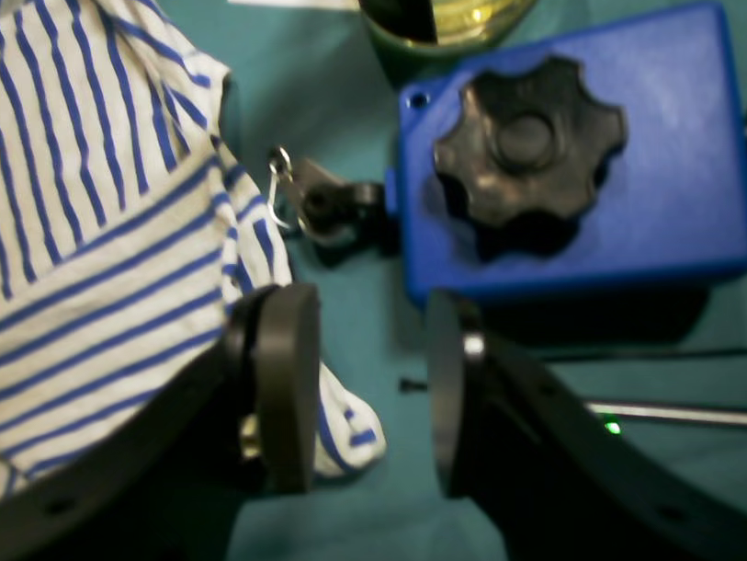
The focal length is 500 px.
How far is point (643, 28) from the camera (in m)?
0.177
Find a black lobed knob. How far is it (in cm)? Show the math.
Location: (529, 143)
Endpoints: (434, 154), (626, 130)
Apparent span = sqrt((626 - 434)^2 + (154 - 130)^2) = 193 px
Physical span ≈ 6.1 cm
Depth = focal length * physical span / apparent span = 500 * 6.1 / 193 = 15.8 cm
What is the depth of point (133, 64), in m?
0.273
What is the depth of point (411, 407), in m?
0.228
